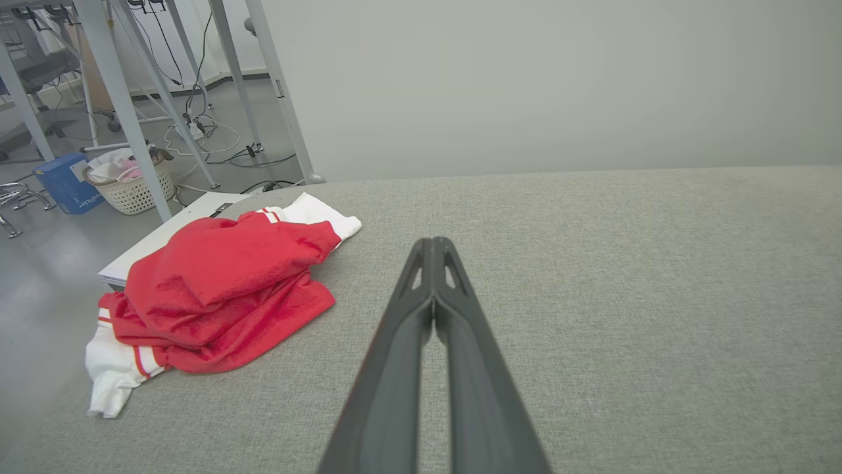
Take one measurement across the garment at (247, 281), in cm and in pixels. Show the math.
Actual size ≈ 22.3 cm
Edge pixels: (89, 344), (335, 247)
Size in the image = √((335 − 89)² + (344 − 247)²) = 264 px
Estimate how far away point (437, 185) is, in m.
0.442
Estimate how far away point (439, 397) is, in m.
0.215
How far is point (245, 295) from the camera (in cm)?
25.6
